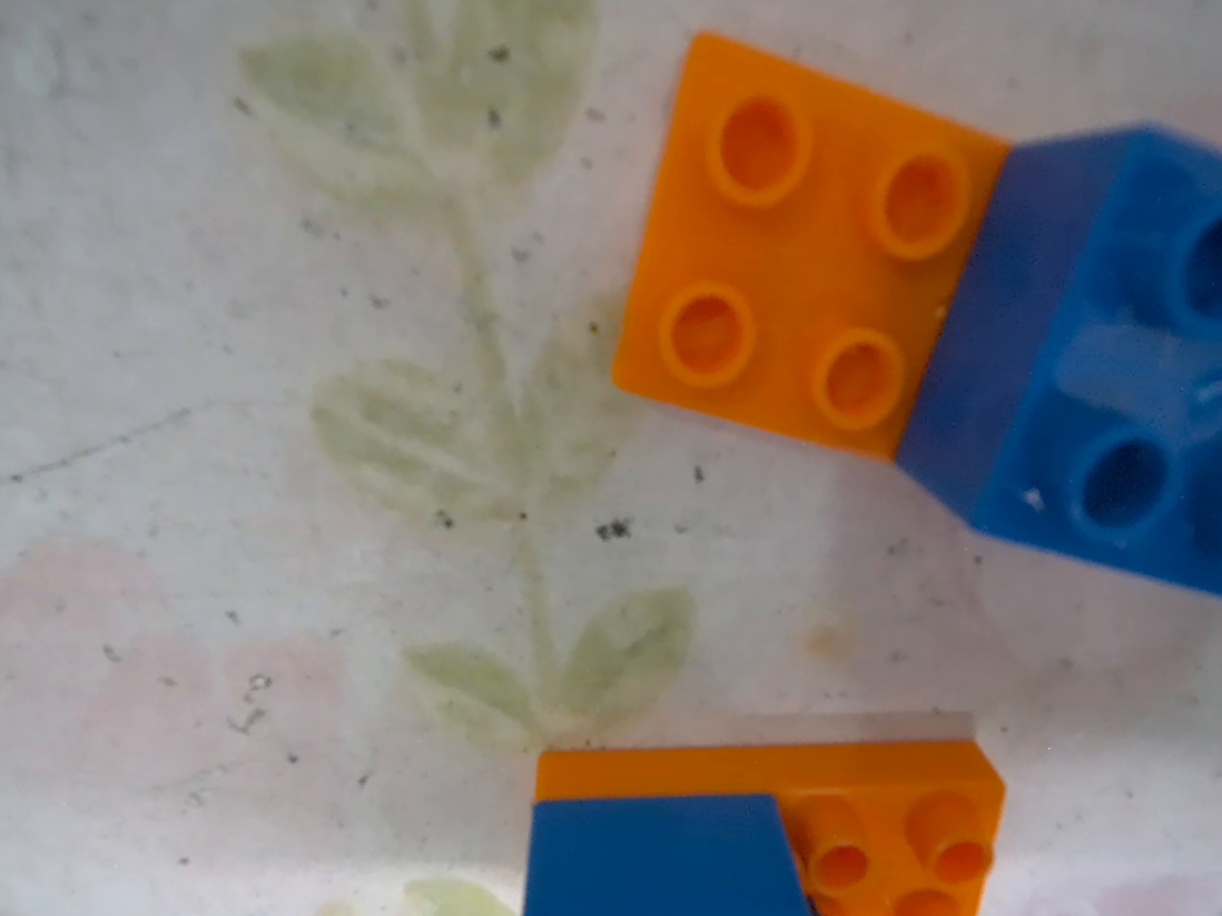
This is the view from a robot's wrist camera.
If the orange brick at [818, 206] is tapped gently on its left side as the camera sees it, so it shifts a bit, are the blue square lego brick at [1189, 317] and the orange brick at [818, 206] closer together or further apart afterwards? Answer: closer together
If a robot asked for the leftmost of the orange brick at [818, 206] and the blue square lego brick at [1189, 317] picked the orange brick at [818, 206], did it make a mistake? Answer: no
